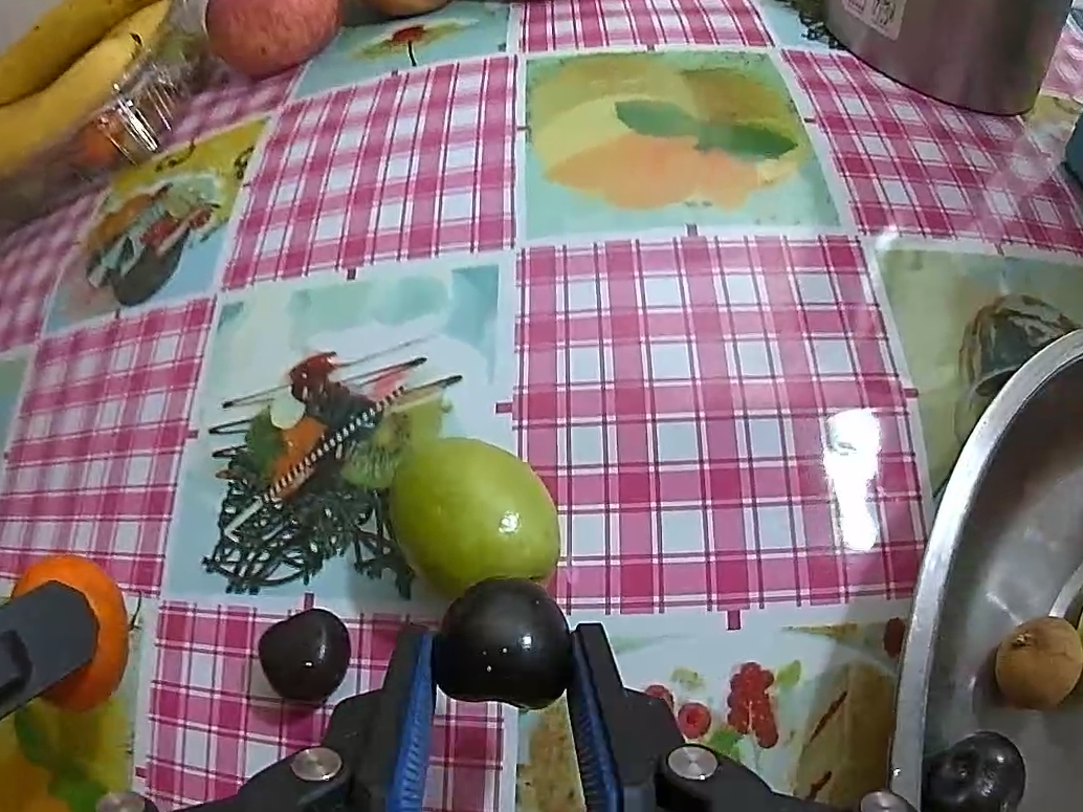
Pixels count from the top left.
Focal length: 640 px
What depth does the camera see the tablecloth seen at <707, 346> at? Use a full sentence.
The camera is separated from the tablecloth seen at <707, 346> by 18.9 cm.
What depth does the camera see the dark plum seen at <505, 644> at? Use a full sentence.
The camera is separated from the dark plum seen at <505, 644> by 11.0 cm.
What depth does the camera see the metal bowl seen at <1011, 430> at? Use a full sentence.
The camera is separated from the metal bowl seen at <1011, 430> by 12.9 cm.
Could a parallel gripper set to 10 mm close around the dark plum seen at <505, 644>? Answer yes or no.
no
